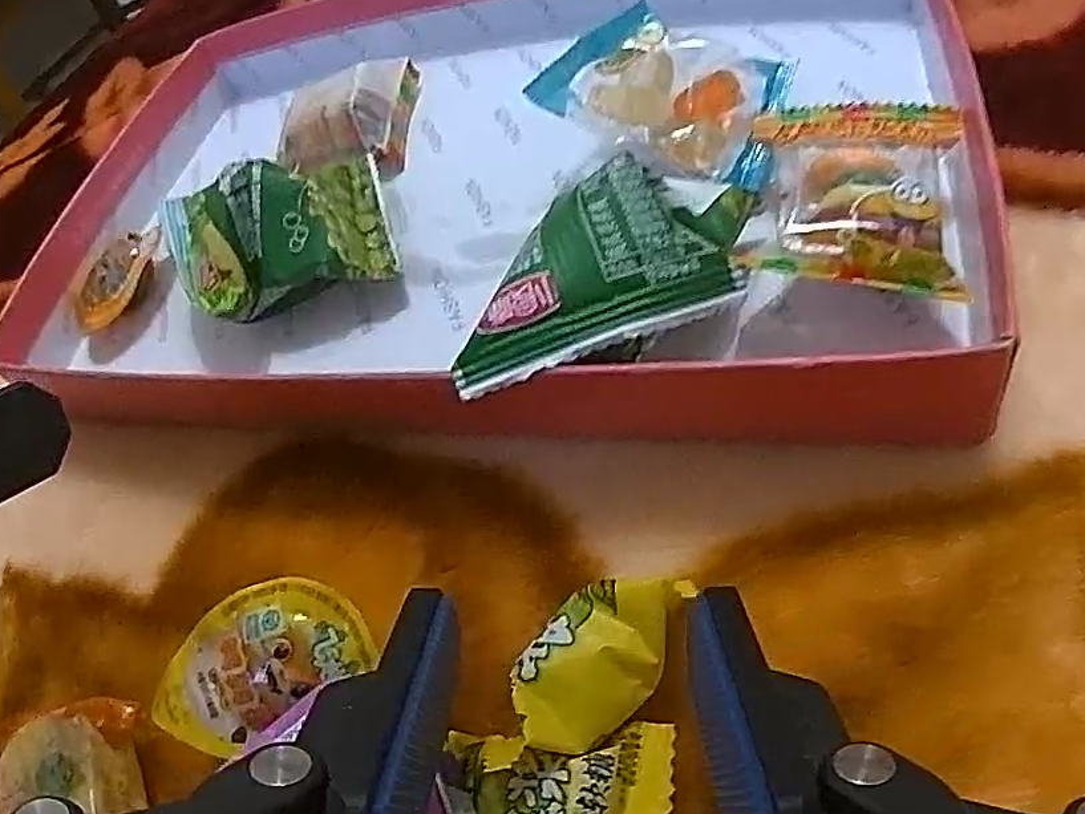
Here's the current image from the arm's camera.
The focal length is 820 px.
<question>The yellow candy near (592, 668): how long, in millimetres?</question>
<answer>35 millimetres.</answer>
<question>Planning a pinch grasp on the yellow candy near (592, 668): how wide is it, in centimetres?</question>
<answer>2.0 centimetres.</answer>
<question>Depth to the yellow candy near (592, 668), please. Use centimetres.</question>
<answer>12.3 centimetres.</answer>
